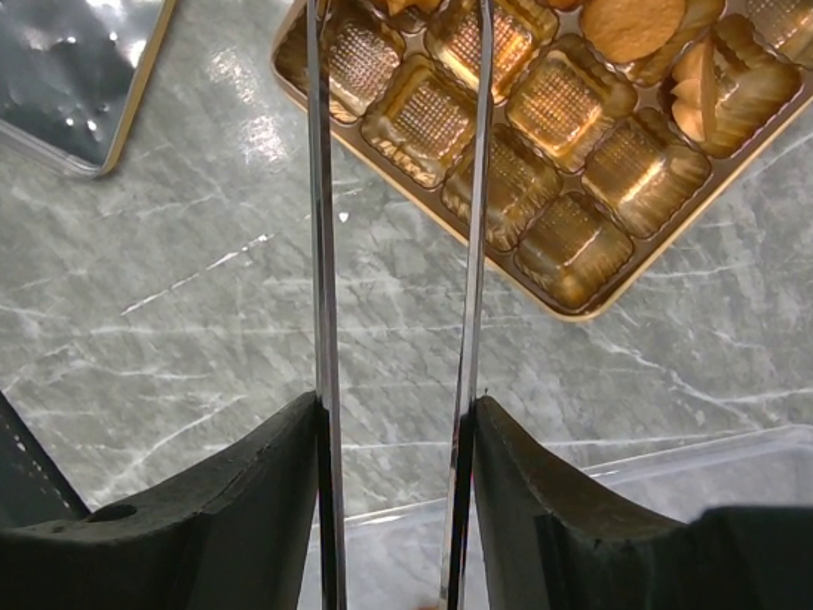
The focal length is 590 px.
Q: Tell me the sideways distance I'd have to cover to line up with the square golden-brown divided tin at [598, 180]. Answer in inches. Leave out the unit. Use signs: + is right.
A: 3.6
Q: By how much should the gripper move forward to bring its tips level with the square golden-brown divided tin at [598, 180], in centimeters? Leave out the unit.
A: 15.4
